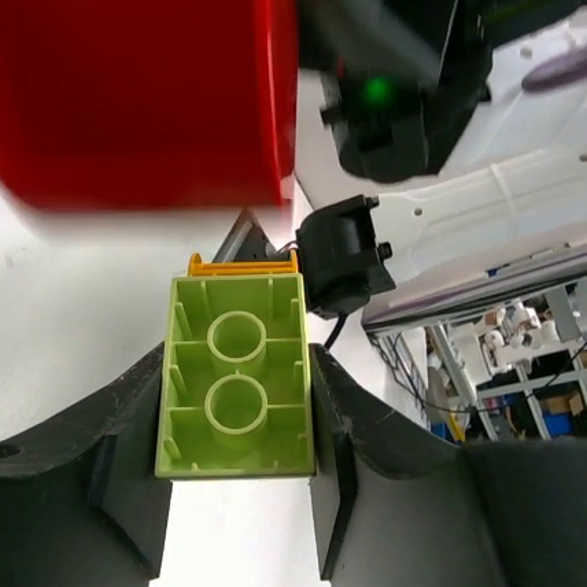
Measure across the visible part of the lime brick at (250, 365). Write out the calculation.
Physical size ≈ 3.3 cm
Edge pixels: (163, 368), (307, 364)
Apparent size = sqrt((307 - 163)^2 + (368 - 364)^2) = 144 px
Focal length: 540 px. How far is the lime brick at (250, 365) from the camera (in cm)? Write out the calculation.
Depth = focal length * physical size / apparent size = 540 * 3.3 / 144 = 12.4 cm
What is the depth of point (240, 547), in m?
0.40
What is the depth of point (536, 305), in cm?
128.7
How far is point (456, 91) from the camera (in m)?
0.26
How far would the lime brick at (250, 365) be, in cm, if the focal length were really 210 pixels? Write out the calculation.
Depth = focal length * physical size / apparent size = 210 * 3.3 / 144 = 4.8 cm
